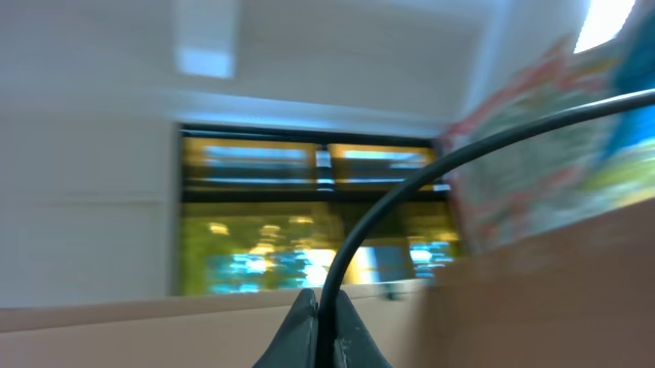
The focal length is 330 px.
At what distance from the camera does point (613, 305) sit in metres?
0.470

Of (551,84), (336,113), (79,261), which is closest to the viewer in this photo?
(79,261)

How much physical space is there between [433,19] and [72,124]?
8.735 ft

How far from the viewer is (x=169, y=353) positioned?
60.1 cm

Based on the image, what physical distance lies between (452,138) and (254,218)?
204.8cm

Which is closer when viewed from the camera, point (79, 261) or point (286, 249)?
point (79, 261)

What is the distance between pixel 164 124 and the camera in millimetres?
2432

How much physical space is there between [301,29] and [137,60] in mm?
1141

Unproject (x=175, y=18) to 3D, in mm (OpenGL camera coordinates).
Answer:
(-947, 1044, -2095)

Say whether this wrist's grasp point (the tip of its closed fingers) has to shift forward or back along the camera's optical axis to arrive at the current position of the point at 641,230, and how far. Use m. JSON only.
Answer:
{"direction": "forward", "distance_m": 0.368}

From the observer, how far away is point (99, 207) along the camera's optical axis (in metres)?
2.065

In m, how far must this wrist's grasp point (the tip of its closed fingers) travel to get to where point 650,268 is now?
0.563

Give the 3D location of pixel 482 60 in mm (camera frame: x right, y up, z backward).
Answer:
(1348, 1041, -2812)

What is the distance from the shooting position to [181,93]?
2.420 meters

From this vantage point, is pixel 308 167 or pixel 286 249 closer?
pixel 286 249

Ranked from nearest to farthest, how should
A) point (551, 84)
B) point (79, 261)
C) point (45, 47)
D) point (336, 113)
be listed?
1. point (79, 261)
2. point (45, 47)
3. point (551, 84)
4. point (336, 113)

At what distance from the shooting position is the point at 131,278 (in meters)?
1.977

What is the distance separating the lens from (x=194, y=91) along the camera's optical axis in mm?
2430

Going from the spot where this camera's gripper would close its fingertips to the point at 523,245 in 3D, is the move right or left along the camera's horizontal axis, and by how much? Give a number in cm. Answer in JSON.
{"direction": "right", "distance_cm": 37.7}

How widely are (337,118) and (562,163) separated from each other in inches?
65.28

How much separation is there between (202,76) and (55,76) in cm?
89.3

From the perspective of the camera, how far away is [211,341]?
630 millimetres

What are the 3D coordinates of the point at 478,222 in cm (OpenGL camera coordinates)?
(117.7, -30.3, -252.9)

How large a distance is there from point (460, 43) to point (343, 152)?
130.1 cm

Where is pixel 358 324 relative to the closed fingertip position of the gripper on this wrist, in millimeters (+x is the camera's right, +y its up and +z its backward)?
(7, 5, 24)

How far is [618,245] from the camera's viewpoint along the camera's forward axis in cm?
48.2

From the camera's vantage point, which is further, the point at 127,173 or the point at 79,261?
the point at 127,173
